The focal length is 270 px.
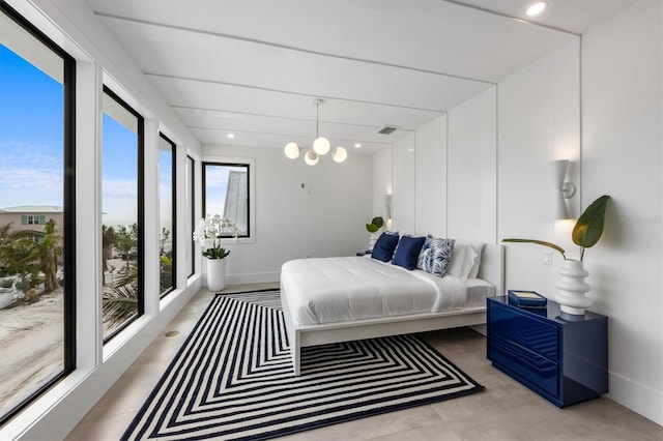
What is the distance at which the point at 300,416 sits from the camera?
1779 millimetres

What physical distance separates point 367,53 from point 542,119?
1687mm

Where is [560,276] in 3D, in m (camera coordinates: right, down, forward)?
(1.73, 0.42, 2.07)

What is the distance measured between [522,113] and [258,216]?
4.39 metres

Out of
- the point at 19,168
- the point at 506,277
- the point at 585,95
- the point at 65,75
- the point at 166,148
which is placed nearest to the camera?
the point at 19,168

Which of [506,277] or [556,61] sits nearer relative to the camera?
[556,61]

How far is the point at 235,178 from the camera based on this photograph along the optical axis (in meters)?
5.41

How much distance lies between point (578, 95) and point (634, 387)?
2.15 metres

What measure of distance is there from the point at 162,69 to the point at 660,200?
3986 millimetres

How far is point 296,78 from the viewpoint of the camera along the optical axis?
274 cm

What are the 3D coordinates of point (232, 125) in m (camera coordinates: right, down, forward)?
(-1.50, -1.44, 4.18)

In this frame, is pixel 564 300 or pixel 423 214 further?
pixel 423 214

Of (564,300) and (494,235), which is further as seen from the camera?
(494,235)

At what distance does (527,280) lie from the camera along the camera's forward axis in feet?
8.55

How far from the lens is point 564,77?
2301mm

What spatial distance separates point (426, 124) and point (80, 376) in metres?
4.58

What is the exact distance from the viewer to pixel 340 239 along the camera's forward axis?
5.86 meters

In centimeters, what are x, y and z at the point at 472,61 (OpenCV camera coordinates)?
(128, -144, 248)

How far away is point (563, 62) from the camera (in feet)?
7.55

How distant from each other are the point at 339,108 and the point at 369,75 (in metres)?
0.86

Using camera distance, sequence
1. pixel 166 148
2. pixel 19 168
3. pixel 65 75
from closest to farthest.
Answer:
pixel 19 168 → pixel 65 75 → pixel 166 148

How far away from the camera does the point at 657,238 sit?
1770 mm

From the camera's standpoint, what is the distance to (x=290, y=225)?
560 centimetres
